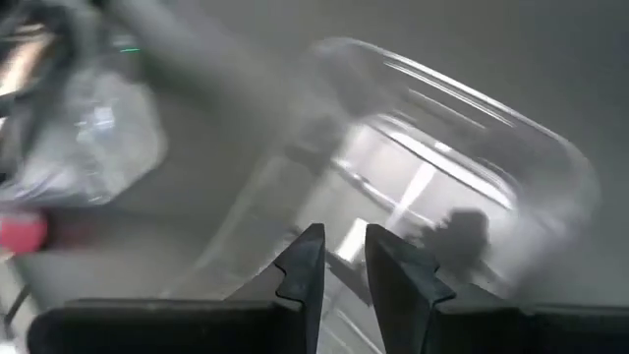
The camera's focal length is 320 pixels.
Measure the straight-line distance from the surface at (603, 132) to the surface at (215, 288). My estimate is 37.0 cm.
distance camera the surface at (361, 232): Estimated at 28.7 cm.
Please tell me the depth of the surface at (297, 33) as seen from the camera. Close to 34.8 cm.
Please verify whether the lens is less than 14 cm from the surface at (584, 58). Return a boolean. false
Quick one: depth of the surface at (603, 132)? Estimated at 22.3 cm.
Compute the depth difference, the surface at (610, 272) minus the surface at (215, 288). Approximately -13.7 cm.
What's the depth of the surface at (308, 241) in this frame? Maybe 8.9 cm.
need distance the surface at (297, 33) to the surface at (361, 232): It comes to 22.4 cm.
